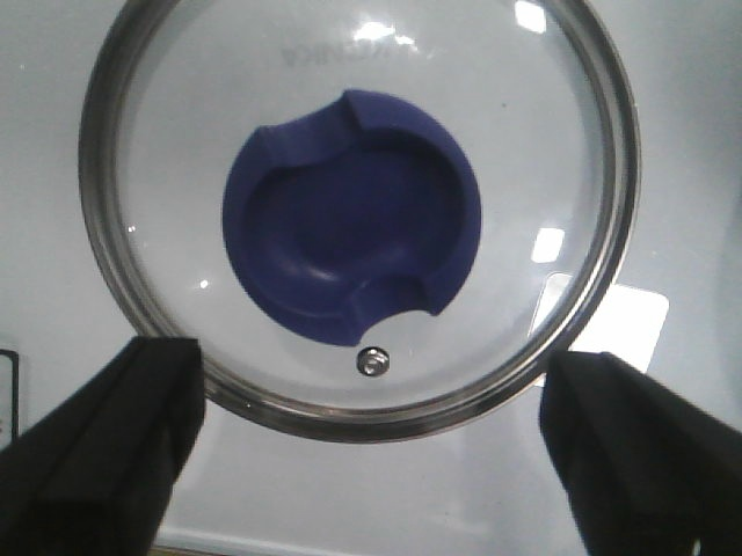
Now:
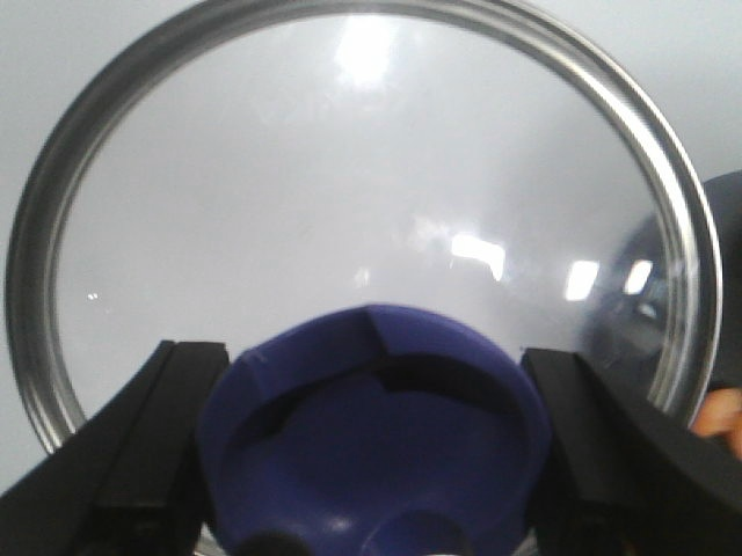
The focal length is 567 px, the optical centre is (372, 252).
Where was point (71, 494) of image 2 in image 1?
on the gripper
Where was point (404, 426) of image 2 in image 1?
moved
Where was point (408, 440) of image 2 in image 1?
moved
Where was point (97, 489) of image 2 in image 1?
on the gripper
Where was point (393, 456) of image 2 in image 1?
moved
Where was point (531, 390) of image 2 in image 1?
on the gripper
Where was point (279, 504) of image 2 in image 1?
moved
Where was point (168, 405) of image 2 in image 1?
on the gripper
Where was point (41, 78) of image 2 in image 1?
out of view
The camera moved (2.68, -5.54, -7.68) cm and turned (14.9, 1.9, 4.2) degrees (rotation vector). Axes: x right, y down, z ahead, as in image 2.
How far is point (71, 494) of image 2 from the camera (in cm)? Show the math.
In image 1: it moves with the camera, so can't triangulate
Estimated depth ≈ 7.0 cm
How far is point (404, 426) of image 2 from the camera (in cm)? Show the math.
In image 1: it moved, so can't triangulate
Estimated depth ≈ 8.9 cm
